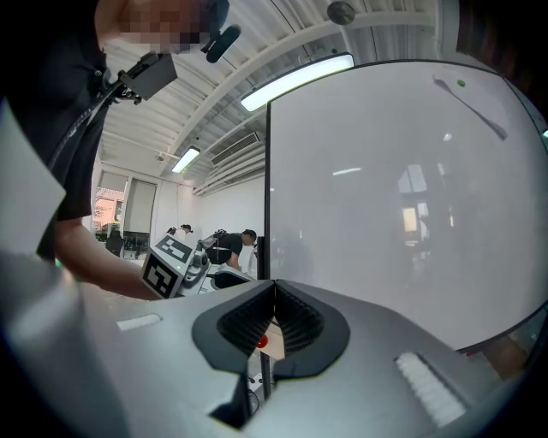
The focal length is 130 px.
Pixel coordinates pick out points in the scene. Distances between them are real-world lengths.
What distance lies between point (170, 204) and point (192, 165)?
1446 mm

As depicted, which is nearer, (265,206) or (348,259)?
(348,259)

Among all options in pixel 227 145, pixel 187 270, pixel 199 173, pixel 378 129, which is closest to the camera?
pixel 187 270

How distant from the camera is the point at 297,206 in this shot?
333mm

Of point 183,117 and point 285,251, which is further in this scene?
point 183,117

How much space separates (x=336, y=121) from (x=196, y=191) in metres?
4.091

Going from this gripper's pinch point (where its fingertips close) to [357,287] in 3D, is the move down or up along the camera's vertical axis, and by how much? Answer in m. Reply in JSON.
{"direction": "down", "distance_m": 0.103}

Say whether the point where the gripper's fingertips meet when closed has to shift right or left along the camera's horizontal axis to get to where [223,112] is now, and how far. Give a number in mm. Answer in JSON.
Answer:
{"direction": "left", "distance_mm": 749}

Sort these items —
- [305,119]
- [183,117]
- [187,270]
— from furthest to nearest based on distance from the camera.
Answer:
[183,117], [305,119], [187,270]

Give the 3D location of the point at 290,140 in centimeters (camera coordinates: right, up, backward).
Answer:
(4.3, 23.5, -36.7)

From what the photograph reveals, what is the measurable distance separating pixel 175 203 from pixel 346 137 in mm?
4353

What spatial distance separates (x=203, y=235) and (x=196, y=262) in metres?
3.835

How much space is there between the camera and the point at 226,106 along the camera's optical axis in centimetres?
136.4

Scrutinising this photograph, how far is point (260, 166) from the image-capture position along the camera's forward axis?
2357 millimetres

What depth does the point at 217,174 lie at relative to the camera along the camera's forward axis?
9.240ft

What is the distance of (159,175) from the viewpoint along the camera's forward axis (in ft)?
8.778

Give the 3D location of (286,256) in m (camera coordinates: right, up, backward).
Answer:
(0.026, -0.106, -0.333)

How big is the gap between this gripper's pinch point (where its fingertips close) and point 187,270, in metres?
0.143

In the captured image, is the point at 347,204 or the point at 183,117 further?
the point at 183,117

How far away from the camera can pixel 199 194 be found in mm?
3758

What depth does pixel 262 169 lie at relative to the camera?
2.560m

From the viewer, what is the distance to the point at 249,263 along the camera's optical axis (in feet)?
6.984

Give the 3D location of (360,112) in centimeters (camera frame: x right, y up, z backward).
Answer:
(22.7, 28.0, -25.5)

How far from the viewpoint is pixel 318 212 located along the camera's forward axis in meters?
0.303

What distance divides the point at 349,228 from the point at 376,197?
90mm

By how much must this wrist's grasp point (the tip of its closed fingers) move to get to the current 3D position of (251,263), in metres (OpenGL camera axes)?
(-0.424, -0.741, -1.992)

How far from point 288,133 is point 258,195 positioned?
7.406 ft
